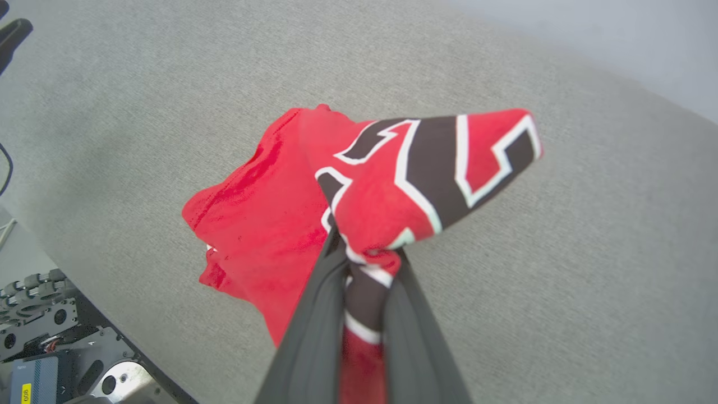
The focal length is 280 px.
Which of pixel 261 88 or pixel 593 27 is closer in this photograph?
pixel 261 88

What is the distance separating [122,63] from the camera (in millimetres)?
321

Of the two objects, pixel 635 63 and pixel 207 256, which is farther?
pixel 635 63

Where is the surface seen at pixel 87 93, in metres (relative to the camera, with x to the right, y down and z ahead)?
(-0.322, -0.123, 0.312)

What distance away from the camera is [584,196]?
0.24m

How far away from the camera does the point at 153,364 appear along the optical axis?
0.768 ft

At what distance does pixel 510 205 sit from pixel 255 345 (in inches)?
9.94

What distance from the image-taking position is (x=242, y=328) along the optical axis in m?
0.23

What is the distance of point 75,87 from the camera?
0.32m

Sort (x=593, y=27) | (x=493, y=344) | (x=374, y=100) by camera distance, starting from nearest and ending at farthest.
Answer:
(x=493, y=344) → (x=374, y=100) → (x=593, y=27)

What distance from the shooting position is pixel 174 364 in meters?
0.23

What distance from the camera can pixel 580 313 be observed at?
0.21m

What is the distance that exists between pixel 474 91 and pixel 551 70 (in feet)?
0.33

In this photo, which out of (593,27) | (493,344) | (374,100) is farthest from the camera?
(593,27)

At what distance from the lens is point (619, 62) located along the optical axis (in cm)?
42.6

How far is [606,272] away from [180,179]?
397mm

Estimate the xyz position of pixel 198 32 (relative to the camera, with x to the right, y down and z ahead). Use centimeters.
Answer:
(-19.6, -20.3, 33.0)

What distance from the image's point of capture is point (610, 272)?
0.732 ft

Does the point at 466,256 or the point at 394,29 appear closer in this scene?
the point at 466,256

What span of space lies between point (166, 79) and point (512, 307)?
0.42 meters

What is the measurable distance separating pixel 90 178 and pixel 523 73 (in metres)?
0.48

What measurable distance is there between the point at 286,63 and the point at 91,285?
0.30 meters

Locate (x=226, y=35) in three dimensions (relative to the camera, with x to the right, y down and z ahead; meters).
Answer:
(-0.158, -0.195, 0.325)
